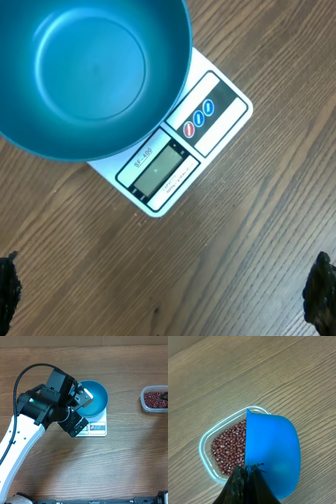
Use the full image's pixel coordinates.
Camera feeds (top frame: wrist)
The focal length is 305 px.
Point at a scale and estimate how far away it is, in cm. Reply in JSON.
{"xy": [185, 148], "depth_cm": 29.8}
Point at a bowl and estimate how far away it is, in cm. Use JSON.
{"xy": [74, 69], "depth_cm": 27.6}
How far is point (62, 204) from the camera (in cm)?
31.7
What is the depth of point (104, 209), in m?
0.32
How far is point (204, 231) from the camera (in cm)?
31.7
